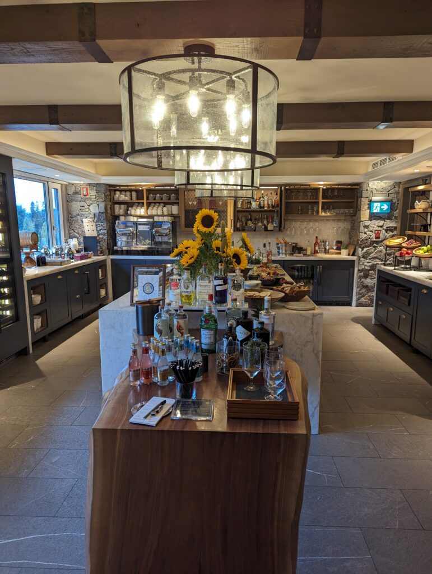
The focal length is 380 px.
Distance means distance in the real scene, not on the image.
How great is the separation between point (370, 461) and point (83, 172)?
20.2 feet

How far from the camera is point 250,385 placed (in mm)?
1759

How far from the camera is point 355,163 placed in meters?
7.55

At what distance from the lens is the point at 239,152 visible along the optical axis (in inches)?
49.3

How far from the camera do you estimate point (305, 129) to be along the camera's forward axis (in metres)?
3.93

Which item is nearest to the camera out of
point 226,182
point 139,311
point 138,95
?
point 138,95

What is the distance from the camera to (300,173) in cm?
769

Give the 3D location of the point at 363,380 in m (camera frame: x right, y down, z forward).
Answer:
(1.54, 0.97, 3.92)

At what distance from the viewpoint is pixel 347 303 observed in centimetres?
774

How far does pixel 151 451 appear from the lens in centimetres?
146

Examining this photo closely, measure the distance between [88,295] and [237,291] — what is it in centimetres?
453

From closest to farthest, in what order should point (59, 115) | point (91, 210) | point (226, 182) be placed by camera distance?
point (226, 182), point (59, 115), point (91, 210)

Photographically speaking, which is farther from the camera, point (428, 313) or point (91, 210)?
point (91, 210)

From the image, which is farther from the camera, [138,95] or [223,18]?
[223,18]

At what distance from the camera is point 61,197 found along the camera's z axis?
7.43 meters

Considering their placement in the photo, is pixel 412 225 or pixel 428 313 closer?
pixel 428 313

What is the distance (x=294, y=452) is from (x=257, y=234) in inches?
276

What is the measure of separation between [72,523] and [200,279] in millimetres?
1720

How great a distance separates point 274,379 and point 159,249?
21.7ft

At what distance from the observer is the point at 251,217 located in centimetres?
808

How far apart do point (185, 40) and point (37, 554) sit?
2.73 meters

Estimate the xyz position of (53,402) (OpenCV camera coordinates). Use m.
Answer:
(-1.48, 1.05, 3.42)

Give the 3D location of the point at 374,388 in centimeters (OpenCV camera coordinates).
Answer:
(157, 101, 372)
